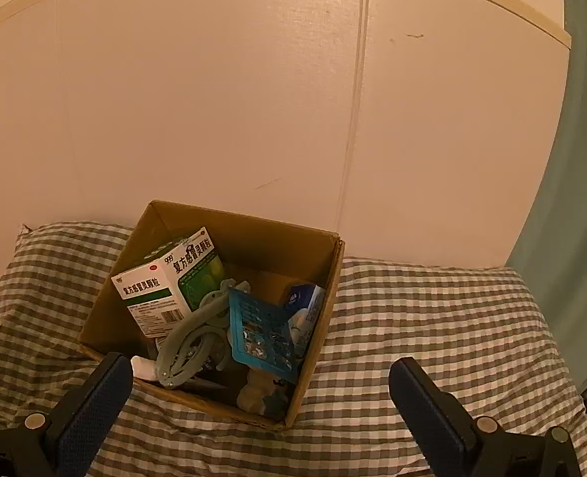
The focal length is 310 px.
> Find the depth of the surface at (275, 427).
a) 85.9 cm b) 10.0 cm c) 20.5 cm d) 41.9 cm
c) 20.5 cm
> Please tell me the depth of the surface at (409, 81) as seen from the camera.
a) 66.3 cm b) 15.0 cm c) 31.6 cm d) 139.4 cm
c) 31.6 cm
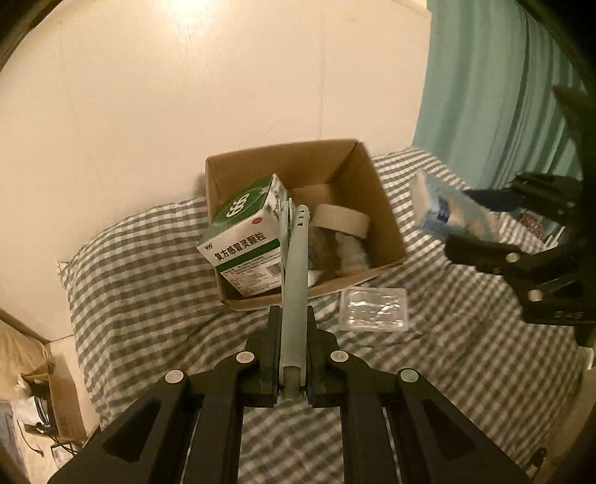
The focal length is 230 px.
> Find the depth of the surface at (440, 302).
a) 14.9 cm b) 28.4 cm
b) 28.4 cm
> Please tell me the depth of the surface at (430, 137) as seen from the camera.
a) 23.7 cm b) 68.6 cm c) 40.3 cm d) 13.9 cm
b) 68.6 cm
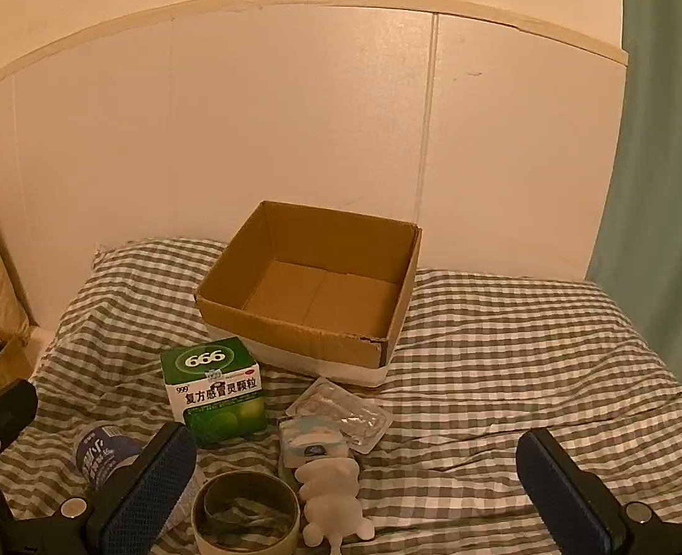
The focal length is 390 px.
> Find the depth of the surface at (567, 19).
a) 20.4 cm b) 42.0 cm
b) 42.0 cm
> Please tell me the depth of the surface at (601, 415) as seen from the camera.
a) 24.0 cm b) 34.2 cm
b) 34.2 cm
